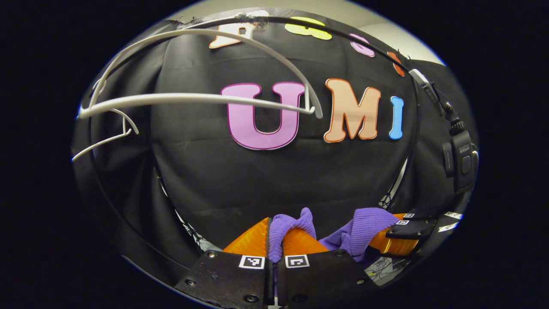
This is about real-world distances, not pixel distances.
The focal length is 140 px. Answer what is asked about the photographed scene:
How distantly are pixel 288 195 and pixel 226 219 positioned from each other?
318 mm

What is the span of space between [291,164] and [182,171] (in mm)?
447

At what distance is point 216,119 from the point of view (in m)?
0.440

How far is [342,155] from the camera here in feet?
1.734

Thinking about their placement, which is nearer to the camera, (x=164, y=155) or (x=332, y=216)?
(x=164, y=155)

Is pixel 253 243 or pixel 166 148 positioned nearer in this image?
pixel 253 243

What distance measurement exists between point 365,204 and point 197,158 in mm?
879

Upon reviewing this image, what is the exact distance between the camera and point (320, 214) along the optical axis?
615 millimetres

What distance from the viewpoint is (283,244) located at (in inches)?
3.40

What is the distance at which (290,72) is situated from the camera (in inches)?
16.15

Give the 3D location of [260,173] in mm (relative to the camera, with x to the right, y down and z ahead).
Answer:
(-52, 73, 514)

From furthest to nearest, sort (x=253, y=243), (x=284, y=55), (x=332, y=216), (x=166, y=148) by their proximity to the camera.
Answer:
(x=332, y=216) → (x=166, y=148) → (x=284, y=55) → (x=253, y=243)

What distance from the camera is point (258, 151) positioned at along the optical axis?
489 millimetres

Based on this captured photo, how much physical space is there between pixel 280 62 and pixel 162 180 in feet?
2.420

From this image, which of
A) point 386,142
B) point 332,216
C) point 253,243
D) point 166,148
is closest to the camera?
point 253,243

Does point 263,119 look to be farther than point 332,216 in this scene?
No

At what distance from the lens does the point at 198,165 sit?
1.548 ft

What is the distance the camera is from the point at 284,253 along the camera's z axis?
0.072m

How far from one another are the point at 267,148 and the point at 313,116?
0.714 ft

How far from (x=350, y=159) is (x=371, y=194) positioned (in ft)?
0.938

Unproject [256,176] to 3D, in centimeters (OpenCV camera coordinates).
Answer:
(-7.0, 8.6, 51.5)

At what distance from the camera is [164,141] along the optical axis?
1.379ft

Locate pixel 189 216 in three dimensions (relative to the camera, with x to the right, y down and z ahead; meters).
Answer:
(-0.413, 0.332, 0.513)
